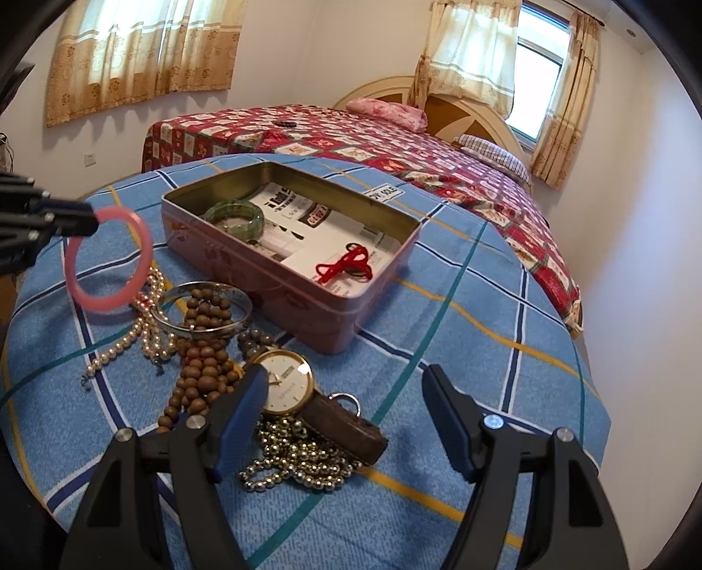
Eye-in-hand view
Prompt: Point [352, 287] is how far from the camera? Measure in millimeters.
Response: Around 212 millimetres.

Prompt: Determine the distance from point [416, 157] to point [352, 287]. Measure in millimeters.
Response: I get 791 millimetres.

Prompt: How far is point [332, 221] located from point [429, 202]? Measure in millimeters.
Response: They're about 194 millimetres apart.

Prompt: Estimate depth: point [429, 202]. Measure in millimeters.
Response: Roughly 385 millimetres.

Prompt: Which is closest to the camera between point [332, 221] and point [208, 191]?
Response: point [208, 191]

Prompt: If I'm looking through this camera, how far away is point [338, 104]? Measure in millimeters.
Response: It's about 2077 millimetres away.

